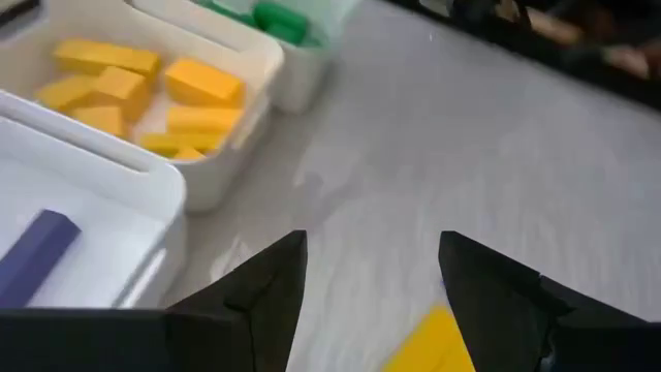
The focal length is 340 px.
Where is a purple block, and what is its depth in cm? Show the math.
Pixel: (36, 253)
Opposite edges: (12, 246), (49, 273)
Span in the image = √((49 − 12)² + (273 − 246)²) = 46 px
Real span ≈ 2.6 cm
Distance from the camera = focal length × real span / span in the image = 340 × 2.6 / 46 = 19.2 cm
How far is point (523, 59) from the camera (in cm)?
49.6
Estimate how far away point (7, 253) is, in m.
0.19
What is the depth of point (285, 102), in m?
0.32
